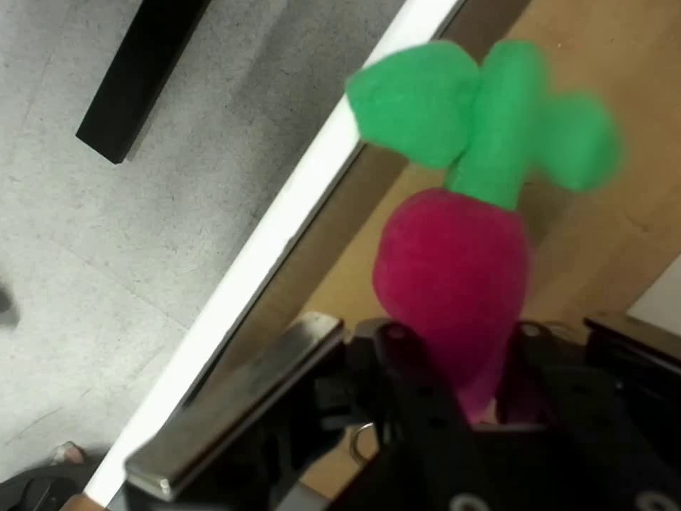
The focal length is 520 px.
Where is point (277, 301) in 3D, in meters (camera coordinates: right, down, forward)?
(-0.033, 0.024, 0.271)

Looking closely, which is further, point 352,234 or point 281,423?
point 352,234

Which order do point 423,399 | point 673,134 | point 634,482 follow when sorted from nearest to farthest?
1. point 634,482
2. point 423,399
3. point 673,134

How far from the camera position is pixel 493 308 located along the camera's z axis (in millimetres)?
132

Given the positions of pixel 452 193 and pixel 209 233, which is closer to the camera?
pixel 452 193

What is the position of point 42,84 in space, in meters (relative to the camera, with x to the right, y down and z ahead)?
(-0.438, -0.251, 0.774)

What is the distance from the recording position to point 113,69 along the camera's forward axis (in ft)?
2.383

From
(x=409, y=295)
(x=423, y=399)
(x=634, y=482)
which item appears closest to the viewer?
(x=634, y=482)

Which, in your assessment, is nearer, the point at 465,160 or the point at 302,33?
the point at 465,160

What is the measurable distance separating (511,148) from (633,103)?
114mm

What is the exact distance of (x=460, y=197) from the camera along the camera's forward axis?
0.139m

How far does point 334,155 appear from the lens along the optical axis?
0.167 meters

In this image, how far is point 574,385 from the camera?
0.099 meters

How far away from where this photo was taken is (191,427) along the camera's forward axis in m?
0.095

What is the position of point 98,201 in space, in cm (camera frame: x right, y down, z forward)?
(-37.4, -8.3, 81.2)

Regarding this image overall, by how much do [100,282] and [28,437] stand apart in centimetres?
36.3

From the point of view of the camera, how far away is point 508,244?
0.134 metres

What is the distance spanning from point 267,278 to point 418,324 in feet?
0.254

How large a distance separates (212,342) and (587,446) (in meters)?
0.144

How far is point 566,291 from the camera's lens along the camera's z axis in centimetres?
24.6

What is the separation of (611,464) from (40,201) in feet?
3.005

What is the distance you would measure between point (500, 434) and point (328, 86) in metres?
0.668

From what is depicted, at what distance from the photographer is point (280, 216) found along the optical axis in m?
0.176
